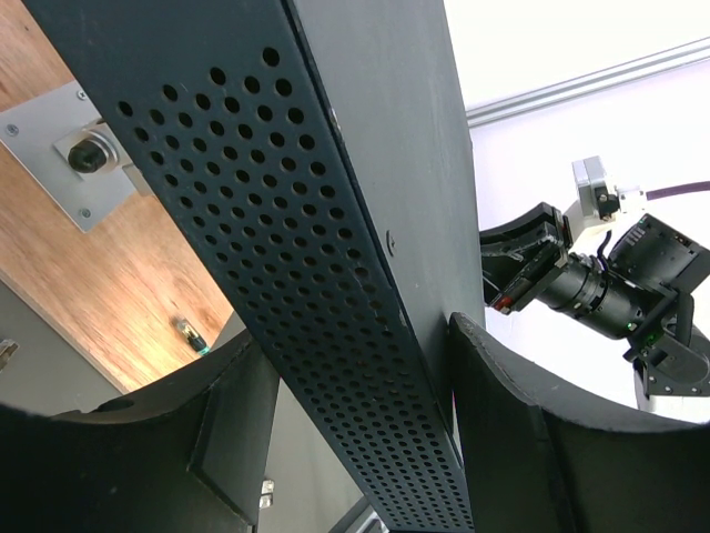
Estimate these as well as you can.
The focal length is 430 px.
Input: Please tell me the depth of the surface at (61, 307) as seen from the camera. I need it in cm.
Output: around 32.8 cm
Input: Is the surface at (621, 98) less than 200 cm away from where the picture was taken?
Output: yes
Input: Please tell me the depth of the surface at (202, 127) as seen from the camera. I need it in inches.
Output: around 3.1 in
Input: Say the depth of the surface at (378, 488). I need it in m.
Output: around 0.164 m
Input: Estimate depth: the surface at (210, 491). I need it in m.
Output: around 0.079 m
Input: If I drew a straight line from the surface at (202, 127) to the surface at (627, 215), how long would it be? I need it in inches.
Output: around 14.5 in
